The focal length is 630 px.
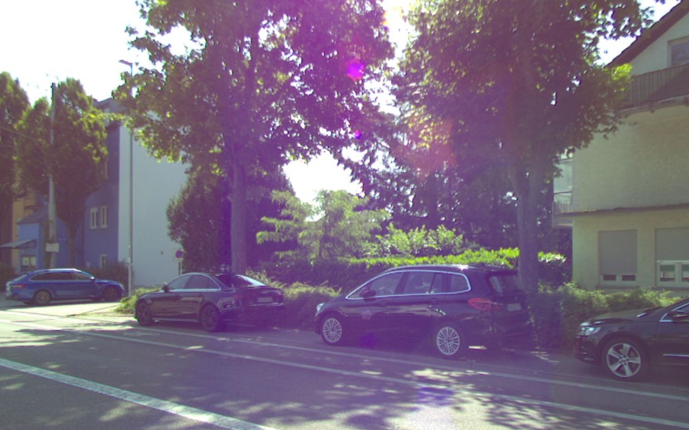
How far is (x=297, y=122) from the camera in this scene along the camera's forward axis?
2270cm

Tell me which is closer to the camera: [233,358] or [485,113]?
[233,358]

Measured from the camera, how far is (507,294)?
1041 centimetres

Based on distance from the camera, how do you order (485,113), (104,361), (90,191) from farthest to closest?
(90,191), (485,113), (104,361)

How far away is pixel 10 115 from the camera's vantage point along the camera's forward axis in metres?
40.0

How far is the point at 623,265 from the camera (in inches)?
756

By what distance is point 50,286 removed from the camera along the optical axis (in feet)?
86.2

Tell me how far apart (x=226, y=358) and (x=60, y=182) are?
24.7m

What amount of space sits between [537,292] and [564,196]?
10.6 m

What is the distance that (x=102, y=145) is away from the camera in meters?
33.6

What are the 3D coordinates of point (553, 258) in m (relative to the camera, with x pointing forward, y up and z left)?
(19.39, -1.34, -6.55)

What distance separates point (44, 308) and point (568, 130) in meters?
22.6

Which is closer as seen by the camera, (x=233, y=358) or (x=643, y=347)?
(x=643, y=347)

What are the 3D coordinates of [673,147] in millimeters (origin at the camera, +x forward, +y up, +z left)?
(18279, 1928, -9640)

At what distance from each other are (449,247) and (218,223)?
935 centimetres

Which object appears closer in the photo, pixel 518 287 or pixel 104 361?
pixel 104 361

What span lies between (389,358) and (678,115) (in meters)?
12.5

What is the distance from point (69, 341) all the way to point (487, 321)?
857 cm

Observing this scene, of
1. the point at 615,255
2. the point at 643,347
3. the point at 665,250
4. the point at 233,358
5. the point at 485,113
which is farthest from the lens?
the point at 615,255

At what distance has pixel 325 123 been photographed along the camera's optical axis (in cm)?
1959

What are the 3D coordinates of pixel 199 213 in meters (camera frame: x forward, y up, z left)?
(25.77, 0.03, 5.91)

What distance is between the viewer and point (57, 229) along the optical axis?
36.6 m

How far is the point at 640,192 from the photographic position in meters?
18.9
